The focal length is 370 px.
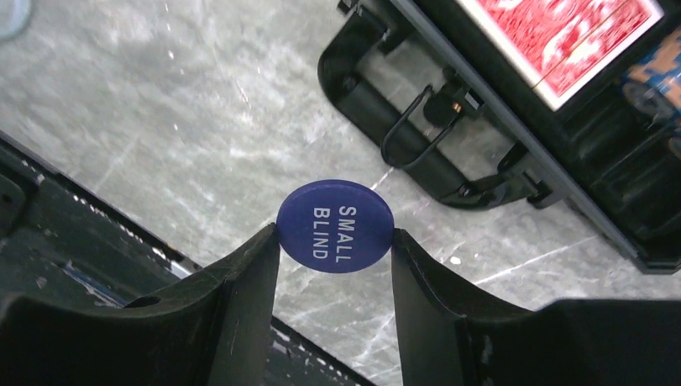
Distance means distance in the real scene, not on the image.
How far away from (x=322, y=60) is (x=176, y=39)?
91mm

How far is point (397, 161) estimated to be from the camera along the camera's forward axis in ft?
0.72

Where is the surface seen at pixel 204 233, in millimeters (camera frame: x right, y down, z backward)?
(-100, 30, -270)

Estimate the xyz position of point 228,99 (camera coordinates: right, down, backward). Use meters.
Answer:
(-0.070, -0.059, -0.229)

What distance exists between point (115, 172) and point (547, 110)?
0.903 feet

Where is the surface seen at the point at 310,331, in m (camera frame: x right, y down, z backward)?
(-0.025, 0.114, -0.302)

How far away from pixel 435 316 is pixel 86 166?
0.27m

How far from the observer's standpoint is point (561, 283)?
27.1cm

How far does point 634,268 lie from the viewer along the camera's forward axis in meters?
0.26

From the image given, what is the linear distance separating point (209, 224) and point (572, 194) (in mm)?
232

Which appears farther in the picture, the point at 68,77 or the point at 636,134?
the point at 68,77

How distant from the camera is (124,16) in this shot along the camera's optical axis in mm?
213

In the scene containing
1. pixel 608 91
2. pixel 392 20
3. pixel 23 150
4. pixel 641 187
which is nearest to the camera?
pixel 392 20

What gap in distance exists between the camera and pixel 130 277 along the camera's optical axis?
0.29 meters

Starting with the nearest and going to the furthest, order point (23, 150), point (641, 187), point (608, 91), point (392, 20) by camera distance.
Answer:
point (392, 20) < point (608, 91) < point (641, 187) < point (23, 150)

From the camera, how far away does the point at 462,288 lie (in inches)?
3.30

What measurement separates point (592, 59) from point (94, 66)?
0.939 feet

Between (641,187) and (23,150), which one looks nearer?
(641,187)

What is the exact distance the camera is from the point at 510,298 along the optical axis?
0.915ft

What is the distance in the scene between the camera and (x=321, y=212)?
0.14 m

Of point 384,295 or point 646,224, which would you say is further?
point 384,295

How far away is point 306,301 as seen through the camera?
290 mm

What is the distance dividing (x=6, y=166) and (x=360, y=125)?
24.6 cm
